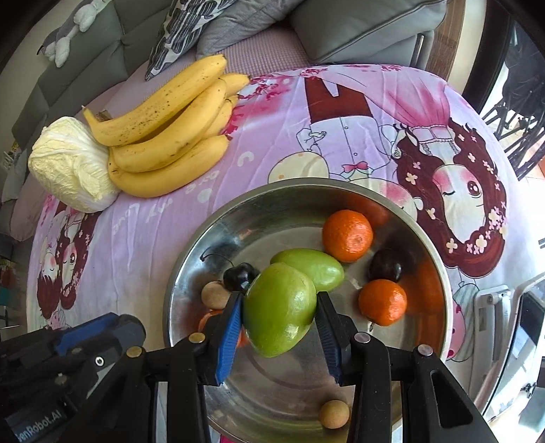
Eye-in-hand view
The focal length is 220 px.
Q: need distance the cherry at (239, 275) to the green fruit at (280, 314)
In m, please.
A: 0.077 m.
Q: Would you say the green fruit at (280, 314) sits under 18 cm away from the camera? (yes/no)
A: Yes.
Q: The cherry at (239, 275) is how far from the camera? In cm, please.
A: 16.6 cm.
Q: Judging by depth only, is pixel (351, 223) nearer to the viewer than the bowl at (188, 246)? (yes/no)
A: Yes.
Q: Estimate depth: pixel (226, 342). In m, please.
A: 0.077 m.
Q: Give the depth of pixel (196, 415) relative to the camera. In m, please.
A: 0.038 m.
